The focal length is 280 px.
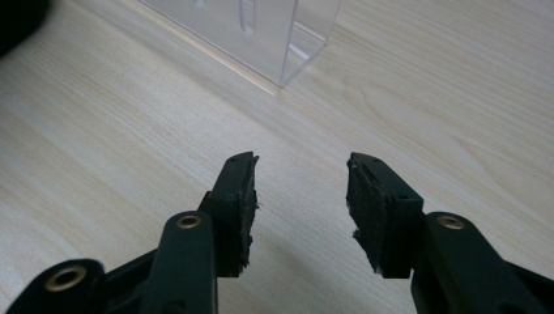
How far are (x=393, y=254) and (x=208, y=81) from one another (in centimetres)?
15.4

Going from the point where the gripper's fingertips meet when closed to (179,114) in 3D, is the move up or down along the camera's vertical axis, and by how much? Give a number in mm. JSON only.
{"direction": "up", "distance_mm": 34}

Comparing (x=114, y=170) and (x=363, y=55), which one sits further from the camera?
(x=363, y=55)

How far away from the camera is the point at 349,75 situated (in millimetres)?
208

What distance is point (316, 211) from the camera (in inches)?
6.05

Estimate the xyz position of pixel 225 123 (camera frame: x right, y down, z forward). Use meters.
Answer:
(-0.031, -0.021, 0.173)

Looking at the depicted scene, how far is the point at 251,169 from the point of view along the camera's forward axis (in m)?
0.09

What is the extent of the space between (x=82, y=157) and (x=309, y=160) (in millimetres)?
124

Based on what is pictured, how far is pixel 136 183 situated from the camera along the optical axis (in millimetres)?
147

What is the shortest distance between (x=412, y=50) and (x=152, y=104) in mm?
206

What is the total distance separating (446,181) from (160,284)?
177 millimetres

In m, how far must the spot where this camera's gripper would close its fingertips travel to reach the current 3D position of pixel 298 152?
0.06

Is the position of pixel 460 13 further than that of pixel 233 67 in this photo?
Yes

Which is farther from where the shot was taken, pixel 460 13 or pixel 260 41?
pixel 460 13

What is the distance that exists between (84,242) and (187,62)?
0.410 ft

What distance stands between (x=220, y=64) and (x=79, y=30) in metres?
0.10

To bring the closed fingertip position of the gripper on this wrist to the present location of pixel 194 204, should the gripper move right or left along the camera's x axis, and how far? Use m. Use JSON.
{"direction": "left", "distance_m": 0.051}

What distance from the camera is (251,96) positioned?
18.6cm

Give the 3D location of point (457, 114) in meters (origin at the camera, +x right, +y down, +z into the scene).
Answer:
(0.132, -0.031, 0.205)

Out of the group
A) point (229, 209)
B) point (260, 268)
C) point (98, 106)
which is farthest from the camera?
point (98, 106)

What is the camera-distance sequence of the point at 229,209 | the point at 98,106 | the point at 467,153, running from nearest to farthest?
the point at 229,209 → the point at 98,106 → the point at 467,153

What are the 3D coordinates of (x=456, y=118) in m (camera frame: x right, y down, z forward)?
(0.130, -0.028, 0.202)

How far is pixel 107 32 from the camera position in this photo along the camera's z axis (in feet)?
0.64

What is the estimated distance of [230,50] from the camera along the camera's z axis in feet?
0.64

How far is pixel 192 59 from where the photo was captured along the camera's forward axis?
194mm

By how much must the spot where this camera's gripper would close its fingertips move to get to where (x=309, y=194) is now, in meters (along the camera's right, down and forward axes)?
(0.009, 0.012, 0.045)

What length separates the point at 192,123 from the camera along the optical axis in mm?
169
